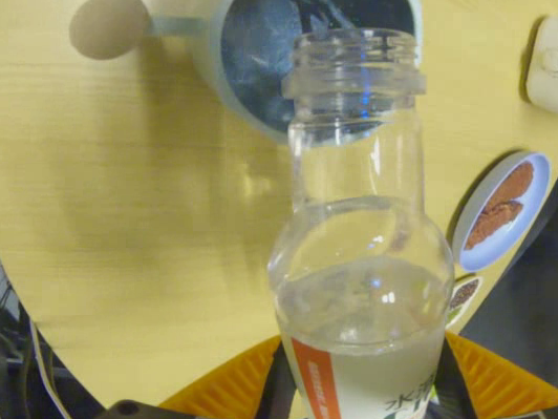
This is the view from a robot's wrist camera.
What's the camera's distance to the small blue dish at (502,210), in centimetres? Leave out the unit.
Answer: 37.7
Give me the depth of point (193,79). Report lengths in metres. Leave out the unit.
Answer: 0.198
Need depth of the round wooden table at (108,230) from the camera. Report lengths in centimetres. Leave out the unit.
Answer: 23.6
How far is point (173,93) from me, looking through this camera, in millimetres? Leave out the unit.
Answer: 199
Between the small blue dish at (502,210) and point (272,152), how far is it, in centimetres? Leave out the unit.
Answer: 32.4
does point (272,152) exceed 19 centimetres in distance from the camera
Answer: Yes.
